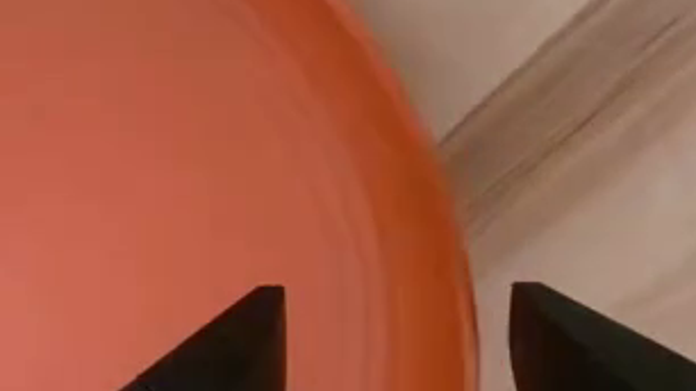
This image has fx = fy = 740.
If you measured from the camera, how much farther would the point at (67,326) be than the point at (547,5)?
0.024 metres
From where this photo was taken, how far away is the point at (376,335)?
0.151 metres
Please compute the straight-line distance between the point at (547,5) and the point at (233,287).
0.082 metres
Need depth of the point at (337,233) from the camera.
0.146 metres
Where along the depth axis is the point at (344,308), counting from the camera?
0.150 metres
What's the length of the vector from the point at (337,233) to the point at (344,308)?
0.016 metres
how far is it the point at (67,326) to the point at (376,335)
0.067 metres
quick q: the point at (83,189) under 0.3 metres from the cam?
Yes
